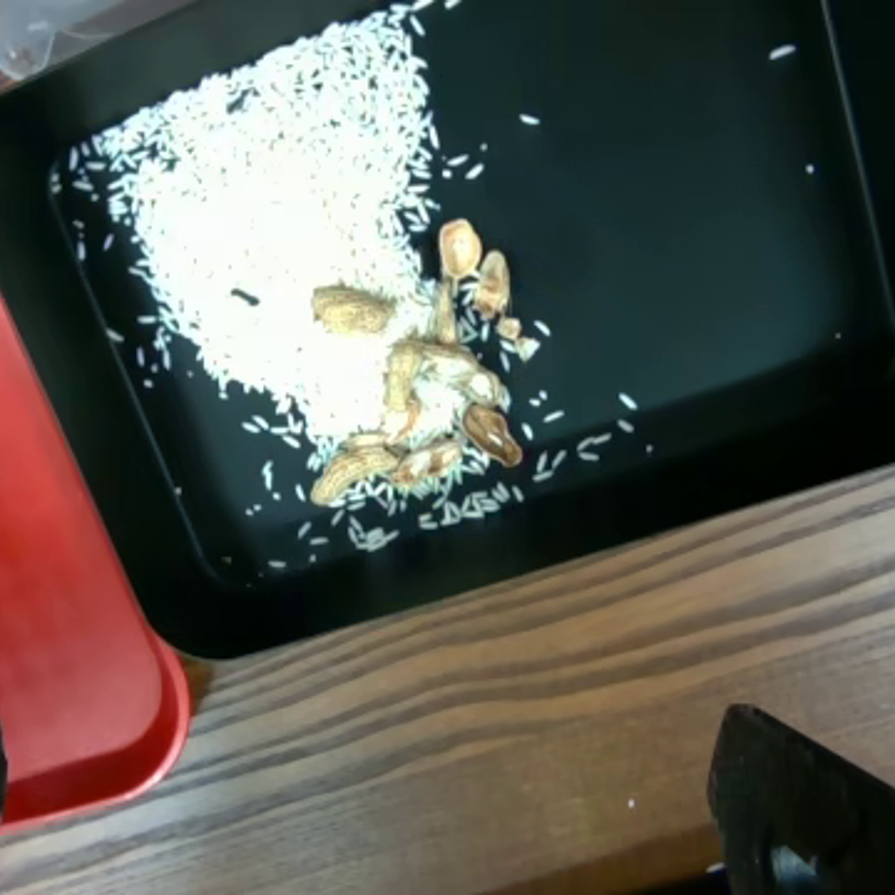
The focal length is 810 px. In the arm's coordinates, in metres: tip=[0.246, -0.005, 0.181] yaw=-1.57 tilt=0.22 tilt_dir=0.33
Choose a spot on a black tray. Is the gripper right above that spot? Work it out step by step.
Black tray: pixel (764, 289)
Where the gripper would land: (397, 429)
Offset right in the image ≈ 0.116 m
Offset up in the image ≈ 0.047 m
Image right, in the arm's axes = (cos(yaw), sin(yaw)) = (cos(-1.57), sin(-1.57)) = (0.001, -1.000)
Image up, in the arm's axes = (-sin(yaw), cos(yaw)) = (1.000, 0.001)
Move = offset right · image right + offset up · image up = 0.116 · (0.001, -1.000) + 0.047 · (1.000, 0.001) = (0.047, -0.116) m
Target = tip + move = (0.246, -0.005) + (0.047, -0.116) = (0.293, -0.121) m
Length of the move = √(0.047² + (-0.116)²) = 0.125 m
Lined up (within 0.02 m)? 0.125 ≥ 0.02, so no
